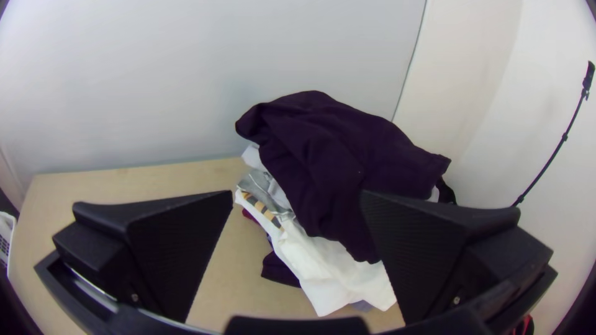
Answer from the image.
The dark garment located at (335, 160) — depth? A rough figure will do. Roughly 24 cm.
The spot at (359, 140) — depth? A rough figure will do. Roughly 27 cm.
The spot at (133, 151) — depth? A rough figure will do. Roughly 48 cm.
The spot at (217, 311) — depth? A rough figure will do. Roughly 26 cm.
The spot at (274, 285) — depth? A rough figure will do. Roughly 31 cm.
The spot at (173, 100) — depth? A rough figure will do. Roughly 45 cm.
